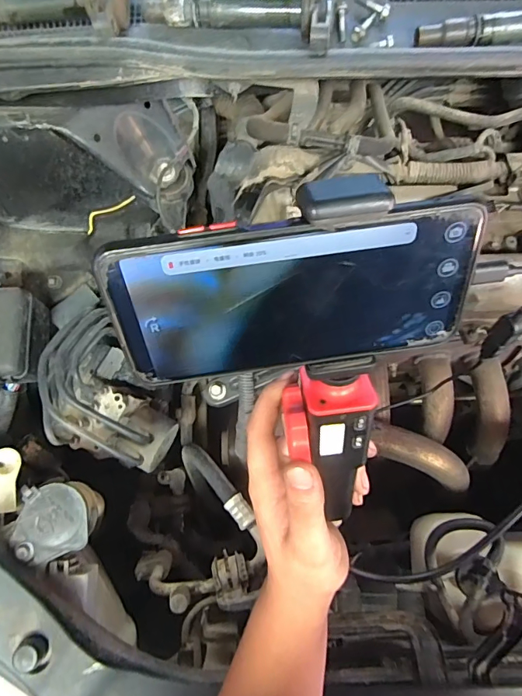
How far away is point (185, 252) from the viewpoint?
0.171 m

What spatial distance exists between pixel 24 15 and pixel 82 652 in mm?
554

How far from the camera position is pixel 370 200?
163 mm

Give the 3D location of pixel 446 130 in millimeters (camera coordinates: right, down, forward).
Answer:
(399, -467, 937)

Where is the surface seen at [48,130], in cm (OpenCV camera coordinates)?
(-22.7, -23.3, 46.6)

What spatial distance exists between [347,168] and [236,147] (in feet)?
0.489

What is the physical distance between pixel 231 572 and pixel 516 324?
0.358 m

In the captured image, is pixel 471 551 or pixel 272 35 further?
pixel 471 551

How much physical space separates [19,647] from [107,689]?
0.264ft

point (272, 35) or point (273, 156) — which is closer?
point (272, 35)

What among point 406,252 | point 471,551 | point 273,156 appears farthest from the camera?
point 273,156

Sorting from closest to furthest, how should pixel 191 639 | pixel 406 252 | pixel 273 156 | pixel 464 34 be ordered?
1. pixel 406 252
2. pixel 464 34
3. pixel 191 639
4. pixel 273 156

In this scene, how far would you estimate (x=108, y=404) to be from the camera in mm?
546

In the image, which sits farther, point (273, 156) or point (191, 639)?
point (273, 156)

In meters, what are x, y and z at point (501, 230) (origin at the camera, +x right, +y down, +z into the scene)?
(0.339, -0.166, 0.614)

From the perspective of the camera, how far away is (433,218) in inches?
6.82

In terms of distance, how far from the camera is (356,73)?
1.193 ft

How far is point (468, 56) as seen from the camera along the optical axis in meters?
0.354

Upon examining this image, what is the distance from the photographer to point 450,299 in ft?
0.659

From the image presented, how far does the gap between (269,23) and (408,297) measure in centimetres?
30.8

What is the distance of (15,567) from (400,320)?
40.6 centimetres

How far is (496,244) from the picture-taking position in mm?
591

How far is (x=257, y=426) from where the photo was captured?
0.269 meters
